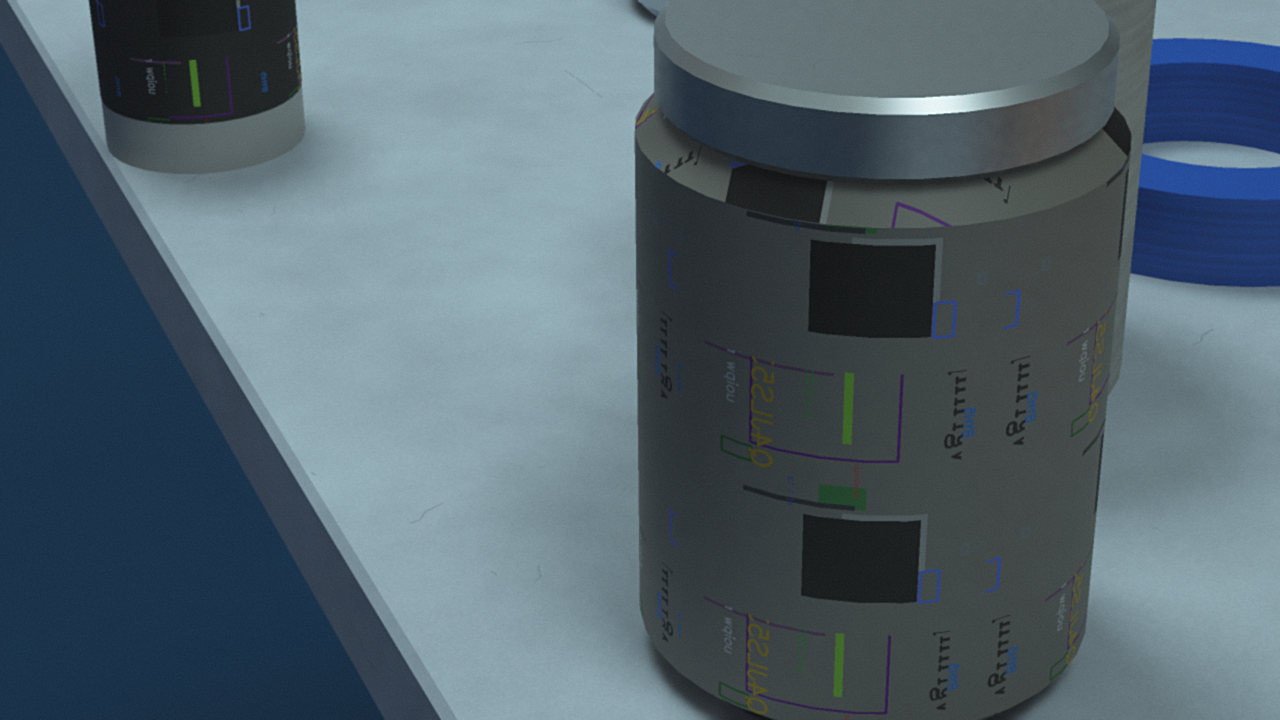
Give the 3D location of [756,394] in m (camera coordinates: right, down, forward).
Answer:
(0.020, 0.006, 0.399)

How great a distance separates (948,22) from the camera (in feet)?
1.32

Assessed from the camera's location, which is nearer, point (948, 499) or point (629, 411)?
point (948, 499)

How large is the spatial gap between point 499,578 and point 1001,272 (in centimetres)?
14.2

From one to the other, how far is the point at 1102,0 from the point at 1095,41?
98 millimetres

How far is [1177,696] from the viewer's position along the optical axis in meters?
0.44

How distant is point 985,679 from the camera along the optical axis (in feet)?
1.39

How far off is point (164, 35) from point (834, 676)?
12.45 inches

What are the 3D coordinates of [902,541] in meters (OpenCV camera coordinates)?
(0.045, 0.031, 0.404)

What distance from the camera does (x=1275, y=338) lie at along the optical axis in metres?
0.57

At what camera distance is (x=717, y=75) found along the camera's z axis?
1.262 feet

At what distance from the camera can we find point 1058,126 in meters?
0.38

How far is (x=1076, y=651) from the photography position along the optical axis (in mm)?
444

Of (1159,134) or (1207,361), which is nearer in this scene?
(1207,361)

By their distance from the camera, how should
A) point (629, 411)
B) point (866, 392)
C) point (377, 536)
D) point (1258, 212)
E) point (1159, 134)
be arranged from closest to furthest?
point (866, 392), point (377, 536), point (629, 411), point (1258, 212), point (1159, 134)

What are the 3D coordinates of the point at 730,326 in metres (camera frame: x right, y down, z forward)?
(0.015, -0.006, 0.396)

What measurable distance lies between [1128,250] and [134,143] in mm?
287

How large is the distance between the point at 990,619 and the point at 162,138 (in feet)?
1.09

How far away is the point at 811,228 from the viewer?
38.0 centimetres

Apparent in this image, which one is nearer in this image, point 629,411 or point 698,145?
point 698,145

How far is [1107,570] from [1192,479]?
0.04 metres

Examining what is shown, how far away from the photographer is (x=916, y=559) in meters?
0.41

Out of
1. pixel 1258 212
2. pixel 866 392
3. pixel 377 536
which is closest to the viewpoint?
pixel 866 392
